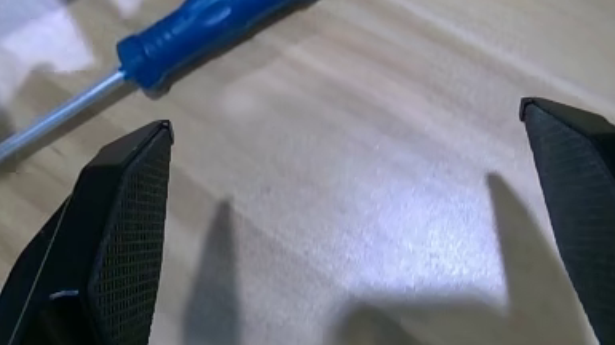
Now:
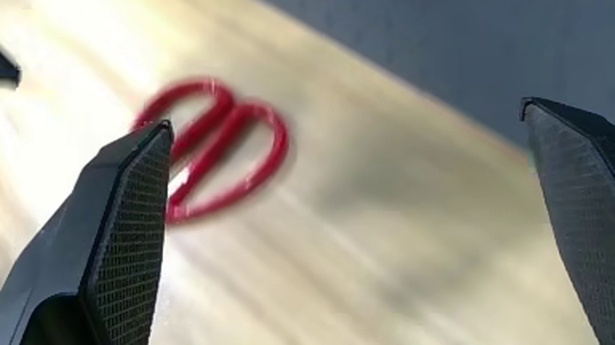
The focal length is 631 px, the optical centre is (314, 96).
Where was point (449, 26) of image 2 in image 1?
out of view
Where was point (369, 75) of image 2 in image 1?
out of view
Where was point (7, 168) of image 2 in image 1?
out of view
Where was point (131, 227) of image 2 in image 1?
on the gripper
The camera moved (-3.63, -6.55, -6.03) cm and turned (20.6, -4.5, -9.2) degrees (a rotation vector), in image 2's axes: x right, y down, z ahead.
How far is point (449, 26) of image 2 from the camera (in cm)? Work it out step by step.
In image 1: out of view, so can't triangulate
Estimated depth ≈ 29.2 cm
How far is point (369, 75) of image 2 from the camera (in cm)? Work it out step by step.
In image 1: out of view, so can't triangulate
Estimated depth ≈ 35.7 cm
